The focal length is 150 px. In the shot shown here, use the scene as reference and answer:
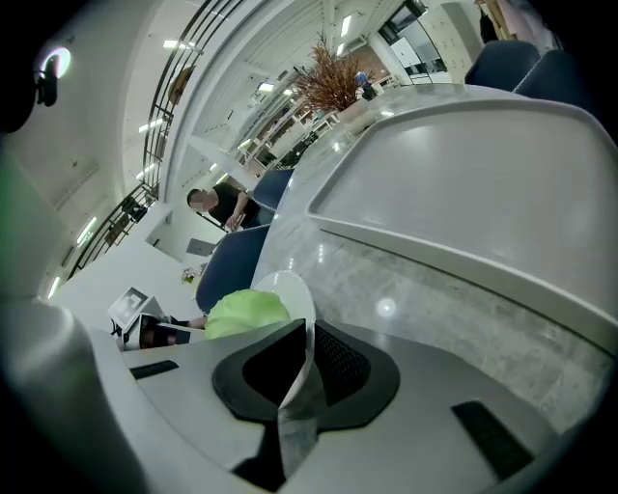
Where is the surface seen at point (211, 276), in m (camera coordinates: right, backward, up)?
(-0.318, -0.417, -0.084)

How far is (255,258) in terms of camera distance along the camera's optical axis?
1.649ft

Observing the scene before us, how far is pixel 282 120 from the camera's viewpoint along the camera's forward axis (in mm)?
1851

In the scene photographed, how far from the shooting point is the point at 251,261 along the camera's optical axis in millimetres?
493

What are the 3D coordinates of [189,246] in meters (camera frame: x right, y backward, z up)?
(-1.038, -1.054, 0.031)

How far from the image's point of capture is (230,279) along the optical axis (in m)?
0.440

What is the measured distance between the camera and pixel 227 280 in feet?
1.426

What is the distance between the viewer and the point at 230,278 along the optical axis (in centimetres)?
44.1

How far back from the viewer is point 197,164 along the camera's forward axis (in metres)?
3.408

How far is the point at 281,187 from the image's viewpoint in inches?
28.31

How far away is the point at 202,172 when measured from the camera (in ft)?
13.313

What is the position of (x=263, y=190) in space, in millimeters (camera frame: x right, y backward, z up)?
(-238, -684, 296)
